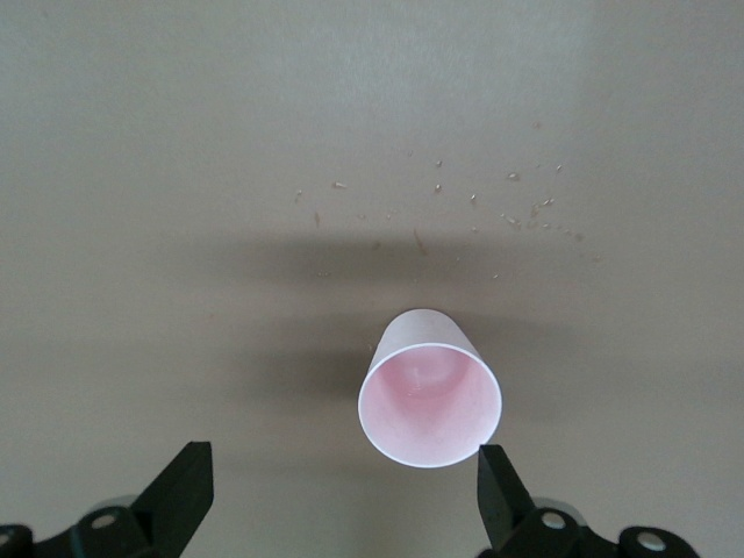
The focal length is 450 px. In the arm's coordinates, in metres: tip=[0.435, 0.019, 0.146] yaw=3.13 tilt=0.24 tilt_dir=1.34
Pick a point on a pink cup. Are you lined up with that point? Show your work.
Pink cup: at (416, 429)
Where the gripper would land: (371, 303)
Gap right in the image ≈ 0.030 m
Gap up in the image ≈ -0.062 m
Image right, in the arm's axes = (cos(yaw), sin(yaw)) = (cos(3.13), sin(3.13)) = (-1.000, 0.012)
Image up, in the arm's axes = (-sin(yaw), cos(yaw)) = (-0.012, -1.000)
Move = gap right * image right + gap up * image up = 0.030 * (-1.000, 0.012) + (-0.062) * (-0.012, -1.000) = (-0.029, 0.062) m
Goal = tip + move = (0.435, 0.019) + (-0.029, 0.062) = (0.406, 0.081) m
Distance to move = sqrt((-0.029)^2 + 0.062^2) = 0.068 m
Lined up (within 0.02 m)? 0.068 >= 0.02, so no
